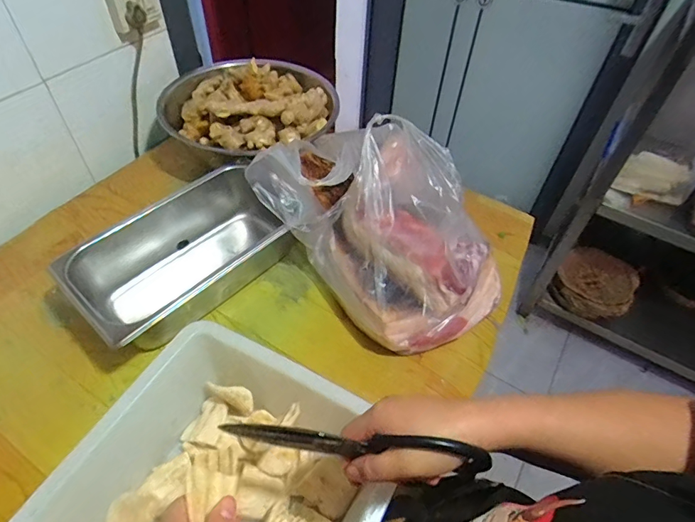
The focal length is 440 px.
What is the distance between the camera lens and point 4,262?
681 mm

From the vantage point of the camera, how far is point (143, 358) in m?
0.579

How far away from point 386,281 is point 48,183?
634 mm

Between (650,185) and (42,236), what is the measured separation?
1.384m

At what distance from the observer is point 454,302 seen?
0.555 metres

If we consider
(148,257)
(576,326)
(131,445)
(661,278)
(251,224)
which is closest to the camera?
(131,445)

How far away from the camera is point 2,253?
0.693 metres

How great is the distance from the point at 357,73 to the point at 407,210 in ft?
3.901

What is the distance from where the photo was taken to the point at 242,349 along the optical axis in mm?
484

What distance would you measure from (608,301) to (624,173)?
437 millimetres

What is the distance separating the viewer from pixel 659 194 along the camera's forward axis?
46.18 inches

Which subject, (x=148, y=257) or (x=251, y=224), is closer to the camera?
(x=148, y=257)

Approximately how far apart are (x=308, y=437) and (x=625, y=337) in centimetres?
145.5

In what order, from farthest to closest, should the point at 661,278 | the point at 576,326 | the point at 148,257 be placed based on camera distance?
the point at 576,326 > the point at 661,278 > the point at 148,257

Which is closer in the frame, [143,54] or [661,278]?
[143,54]

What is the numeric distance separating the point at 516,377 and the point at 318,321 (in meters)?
1.066

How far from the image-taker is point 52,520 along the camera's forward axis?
1.380ft

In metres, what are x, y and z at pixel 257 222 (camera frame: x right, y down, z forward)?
(-0.153, -0.065, 0.747)

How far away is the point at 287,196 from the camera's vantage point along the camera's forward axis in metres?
0.632

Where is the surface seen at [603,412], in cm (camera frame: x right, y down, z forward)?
(19.7, 11.7, 33.9)

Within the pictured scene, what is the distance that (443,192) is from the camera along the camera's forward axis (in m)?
0.571

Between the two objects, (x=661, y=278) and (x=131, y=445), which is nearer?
(x=131, y=445)

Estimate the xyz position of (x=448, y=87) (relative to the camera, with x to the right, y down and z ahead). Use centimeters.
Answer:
(35.6, -61.5, 155.4)
